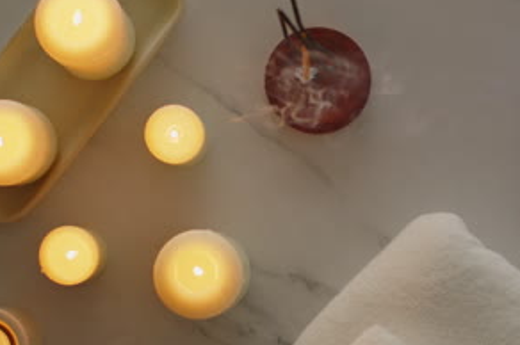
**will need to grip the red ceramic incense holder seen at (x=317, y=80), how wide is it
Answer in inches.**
3 in

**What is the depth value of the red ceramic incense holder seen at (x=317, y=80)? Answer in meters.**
1.06 m

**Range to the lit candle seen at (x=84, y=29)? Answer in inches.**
40 in

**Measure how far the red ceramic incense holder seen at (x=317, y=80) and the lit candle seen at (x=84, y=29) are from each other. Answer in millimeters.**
191 mm

